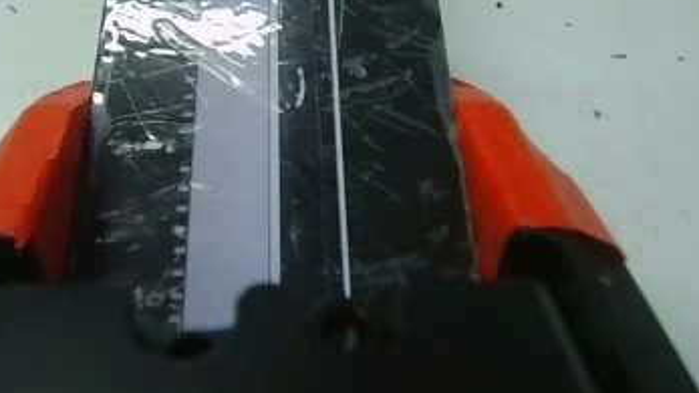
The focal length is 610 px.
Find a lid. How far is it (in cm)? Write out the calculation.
Position in the image: (264, 49)
Opposite edges: (94, 96), (441, 46)
Size in the image = √((441 − 94)² + (96 − 46)²) = 351 px
True size ≈ 6.4 cm
Depth = focal length × true size ÷ size in the image = 610 × 6.4 ÷ 351 = 11.1 cm
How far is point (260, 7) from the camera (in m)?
0.12
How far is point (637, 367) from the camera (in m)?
0.06
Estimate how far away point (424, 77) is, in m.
0.11
